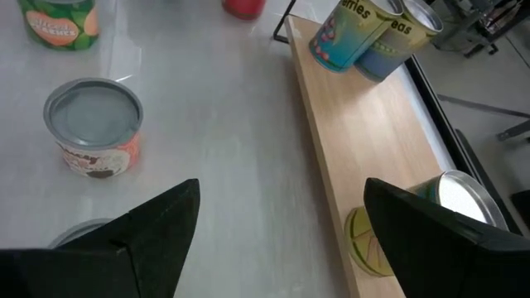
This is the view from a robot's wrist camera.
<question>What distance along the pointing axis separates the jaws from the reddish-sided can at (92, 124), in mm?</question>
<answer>98</answer>
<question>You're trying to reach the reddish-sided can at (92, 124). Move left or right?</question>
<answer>left</answer>
